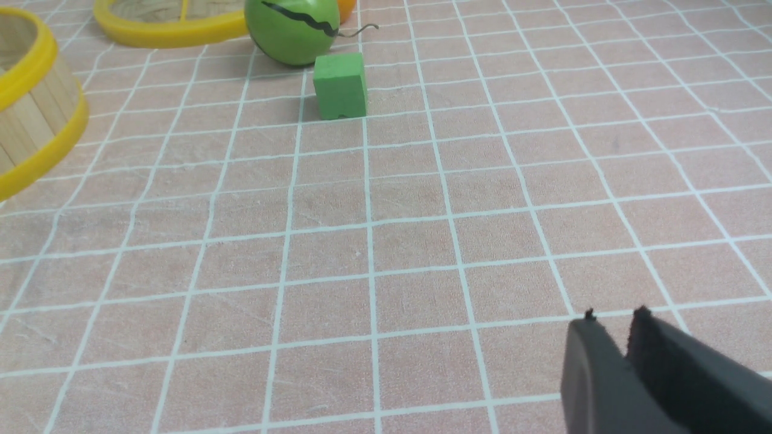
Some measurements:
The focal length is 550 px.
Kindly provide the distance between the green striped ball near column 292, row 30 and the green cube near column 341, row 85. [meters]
0.083 meters

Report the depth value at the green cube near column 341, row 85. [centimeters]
39.6 centimeters

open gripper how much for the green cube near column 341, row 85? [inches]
1.5 inches

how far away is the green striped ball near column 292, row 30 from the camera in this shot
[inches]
17.3 inches

